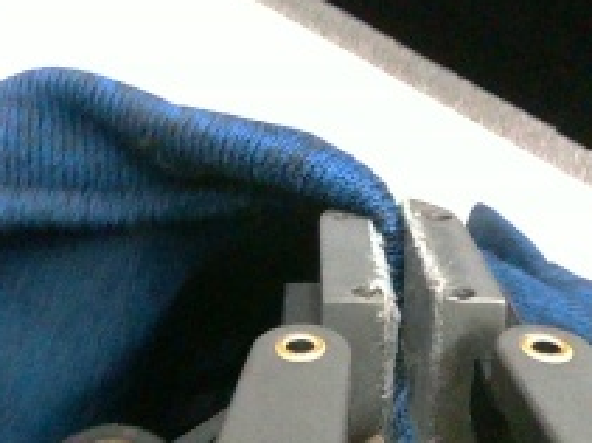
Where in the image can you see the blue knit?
(158,158)

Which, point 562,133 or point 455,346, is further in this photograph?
point 562,133

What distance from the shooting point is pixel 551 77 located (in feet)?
3.828

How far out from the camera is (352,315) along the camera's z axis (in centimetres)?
8.0

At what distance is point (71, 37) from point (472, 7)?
102.3cm

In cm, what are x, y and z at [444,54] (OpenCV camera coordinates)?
(32.5, -36.3, 130.1)

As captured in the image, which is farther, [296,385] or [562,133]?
[562,133]

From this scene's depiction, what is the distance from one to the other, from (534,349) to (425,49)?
1341 millimetres

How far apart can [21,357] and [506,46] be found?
1.236 m

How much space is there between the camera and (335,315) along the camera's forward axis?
0.080 m

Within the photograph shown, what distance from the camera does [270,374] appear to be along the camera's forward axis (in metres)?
0.068

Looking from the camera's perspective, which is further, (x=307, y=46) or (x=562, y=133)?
(x=562, y=133)

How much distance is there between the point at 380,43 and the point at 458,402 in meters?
1.413

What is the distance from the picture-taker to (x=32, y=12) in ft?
1.228

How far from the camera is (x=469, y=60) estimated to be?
1.272 meters

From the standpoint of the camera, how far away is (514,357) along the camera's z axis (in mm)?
70

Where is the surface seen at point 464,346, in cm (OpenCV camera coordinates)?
(2.3, 1.7, 8.1)

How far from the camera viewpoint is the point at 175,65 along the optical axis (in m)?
0.373
